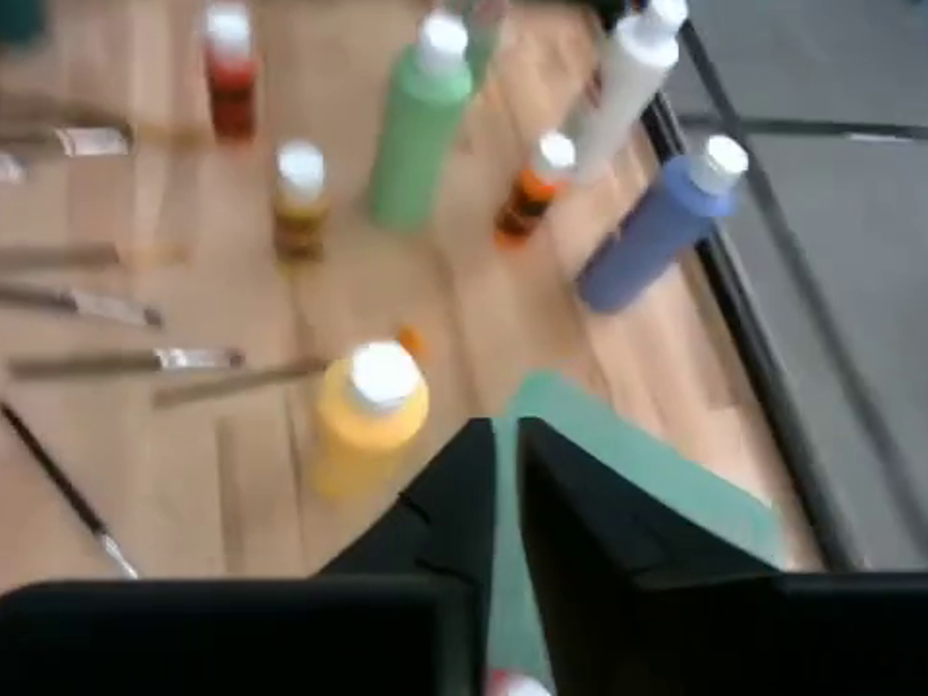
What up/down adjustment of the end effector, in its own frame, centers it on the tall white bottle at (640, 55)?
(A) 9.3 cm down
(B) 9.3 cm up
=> (B)
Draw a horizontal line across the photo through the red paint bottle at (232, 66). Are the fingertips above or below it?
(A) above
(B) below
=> (B)
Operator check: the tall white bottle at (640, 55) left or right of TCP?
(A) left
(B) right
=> (B)
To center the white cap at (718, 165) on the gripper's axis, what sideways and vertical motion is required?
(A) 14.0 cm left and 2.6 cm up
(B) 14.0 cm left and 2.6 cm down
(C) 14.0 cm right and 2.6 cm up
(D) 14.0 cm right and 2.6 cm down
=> (C)
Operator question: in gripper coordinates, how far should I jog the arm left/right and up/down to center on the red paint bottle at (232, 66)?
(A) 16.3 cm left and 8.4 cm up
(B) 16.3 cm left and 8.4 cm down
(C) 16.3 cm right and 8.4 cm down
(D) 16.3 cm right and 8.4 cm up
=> (A)
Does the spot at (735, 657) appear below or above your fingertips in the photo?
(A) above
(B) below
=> (B)
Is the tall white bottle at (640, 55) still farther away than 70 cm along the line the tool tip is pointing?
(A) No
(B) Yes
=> (A)
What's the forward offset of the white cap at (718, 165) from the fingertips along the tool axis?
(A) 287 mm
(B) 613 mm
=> (A)
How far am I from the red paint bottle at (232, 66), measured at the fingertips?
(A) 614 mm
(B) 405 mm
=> (B)
